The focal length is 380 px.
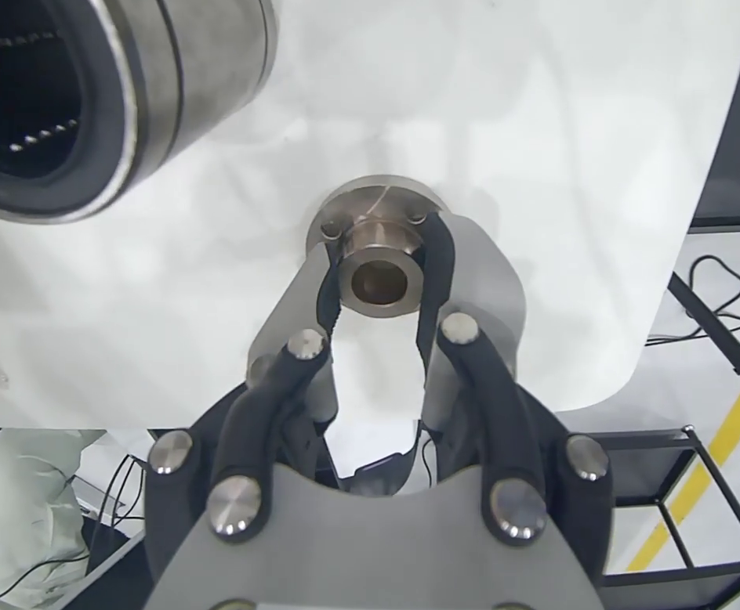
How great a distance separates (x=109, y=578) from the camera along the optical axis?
48.4cm

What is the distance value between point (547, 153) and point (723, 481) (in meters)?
1.432

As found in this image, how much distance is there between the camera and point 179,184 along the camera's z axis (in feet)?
0.430

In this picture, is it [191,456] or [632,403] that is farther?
[632,403]

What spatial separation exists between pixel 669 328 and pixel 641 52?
3.538 ft

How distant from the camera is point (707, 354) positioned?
3.160 ft

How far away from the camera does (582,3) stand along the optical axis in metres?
0.083

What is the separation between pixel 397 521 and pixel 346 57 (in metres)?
0.112

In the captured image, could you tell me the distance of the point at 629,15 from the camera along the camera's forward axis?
0.275ft

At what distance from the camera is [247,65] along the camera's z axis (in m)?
0.083

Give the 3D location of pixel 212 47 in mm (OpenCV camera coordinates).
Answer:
(-31, -48, 64)

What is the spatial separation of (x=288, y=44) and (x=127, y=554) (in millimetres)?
658

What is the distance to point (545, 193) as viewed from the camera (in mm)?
123

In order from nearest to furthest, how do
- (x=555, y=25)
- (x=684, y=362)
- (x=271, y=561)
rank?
(x=271, y=561), (x=555, y=25), (x=684, y=362)

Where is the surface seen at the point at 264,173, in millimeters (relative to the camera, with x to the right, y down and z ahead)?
(-38, -45, 126)

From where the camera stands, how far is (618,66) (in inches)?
3.66

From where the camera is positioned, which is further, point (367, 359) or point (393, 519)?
point (367, 359)

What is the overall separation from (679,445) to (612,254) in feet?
4.588

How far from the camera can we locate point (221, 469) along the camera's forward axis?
0.070 m

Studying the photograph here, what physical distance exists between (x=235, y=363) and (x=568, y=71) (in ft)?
0.620

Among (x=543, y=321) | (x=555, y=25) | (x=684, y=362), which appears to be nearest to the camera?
(x=555, y=25)

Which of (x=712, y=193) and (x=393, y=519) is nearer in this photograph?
(x=393, y=519)

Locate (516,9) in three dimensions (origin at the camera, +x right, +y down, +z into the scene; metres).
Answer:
(0.039, -0.080, 0.086)
